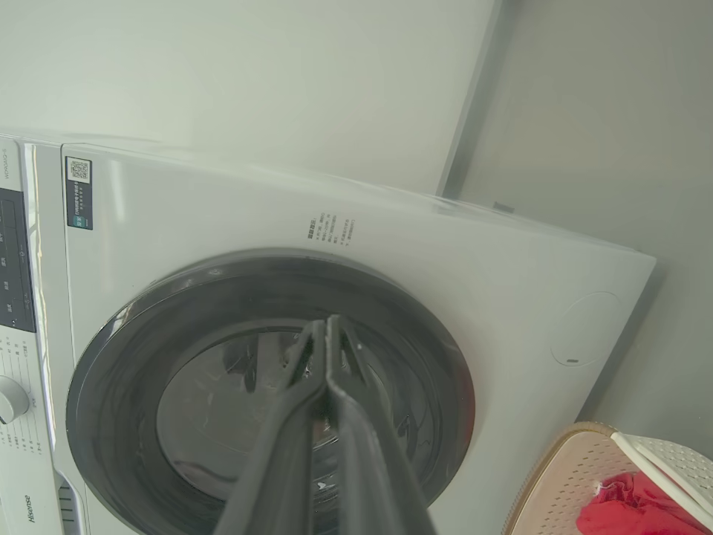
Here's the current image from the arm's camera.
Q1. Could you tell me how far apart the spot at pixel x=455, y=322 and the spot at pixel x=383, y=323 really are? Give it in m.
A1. About 0.094 meters

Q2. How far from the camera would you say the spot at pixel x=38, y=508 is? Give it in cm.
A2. About 40.5 centimeters

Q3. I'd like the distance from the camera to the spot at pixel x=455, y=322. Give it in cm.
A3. About 41.4 centimeters

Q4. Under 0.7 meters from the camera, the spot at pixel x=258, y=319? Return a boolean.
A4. True

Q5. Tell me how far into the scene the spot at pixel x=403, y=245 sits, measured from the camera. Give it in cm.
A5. About 37.8 centimeters

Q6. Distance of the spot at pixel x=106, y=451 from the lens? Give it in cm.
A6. About 34.8 centimeters

